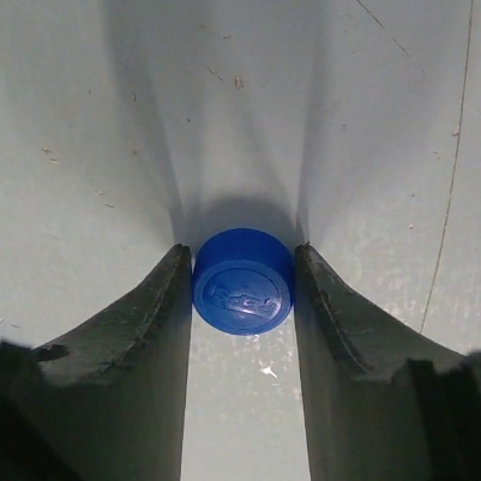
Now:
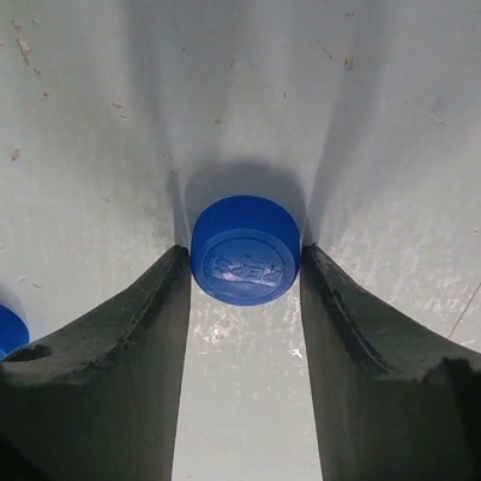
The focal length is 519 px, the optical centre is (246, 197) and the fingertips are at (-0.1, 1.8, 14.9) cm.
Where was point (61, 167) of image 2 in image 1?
[11, 212]
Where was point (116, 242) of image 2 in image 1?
[75, 277]
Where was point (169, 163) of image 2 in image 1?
[102, 198]
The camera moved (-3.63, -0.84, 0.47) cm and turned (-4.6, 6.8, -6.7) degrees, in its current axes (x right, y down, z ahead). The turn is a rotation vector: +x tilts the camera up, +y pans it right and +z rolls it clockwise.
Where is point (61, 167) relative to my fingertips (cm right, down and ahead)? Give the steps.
Same point in image 1: (11, 212)
Lens distortion: small
Without the rotation = (11, 212) rotated by (4.6, -6.8, 6.7) degrees = (-66, 137)
Disparity in x = -66 − 61 = -127 px
Pixels from centre = -66 − 246 = -312 px
Depth = (focal length × move right − pixels from centre × move ahead) ÷ disparity = (519 × (-3.63) − (-312) × 0.47) ÷ (-127) = (-1883.97 − (-146.64)) ÷ (-127) = -1737.33 ÷ (-127) = 13.7 cm
Right of the camera = (x − centre x) × depth ÷ focal length = (61 − 246) × 13.7 ÷ 519 = -4.9 cm
Down from the camera = (y − centre y) × depth ÷ focal length = (167 − 197) × 13.7 ÷ 519 = -0.8 cm
From the fingertips = (right, down, depth) − fingertips = (-4.9, -0.8, 13.7) − (-0.1, 1.8, 14.9) = (-4.8, -2.6, -1.2) cm
Between the fingers? no
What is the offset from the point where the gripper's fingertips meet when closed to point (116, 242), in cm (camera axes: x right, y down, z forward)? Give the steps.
Same point in image 1: (75, 277)
Lens distortion: small
Without the rotation = (75, 277) rotated by (4.6, -6.8, 6.7) degrees = (-1, 213)
Disparity in x = -1 − 116 = -117 px
Pixels from centre = -1 − 246 = -247 px
Depth = (focal length × move right − pixels from centre × move ahead) ÷ disparity = (519 × (-3.63) − (-247) × 0.47) ÷ (-117) = (-1883.97 − (-116.09)) ÷ (-117) = -1767.88 ÷ (-117) = 15.1 cm
Right of the camera = (x − centre x) × depth ÷ focal length = (116 − 246) × 15.1 ÷ 519 = -3.8 cm
Down from the camera = (y − centre y) × depth ÷ focal length = (242 − 197) × 15.1 ÷ 519 = 1.3 cm
From the fingertips = (right, down, depth) − fingertips = (-3.8, 1.3, 15.1) − (-0.1, 1.8, 14.9) = (-3.7, -0.5, 0.2) cm
Between the fingers? maybe
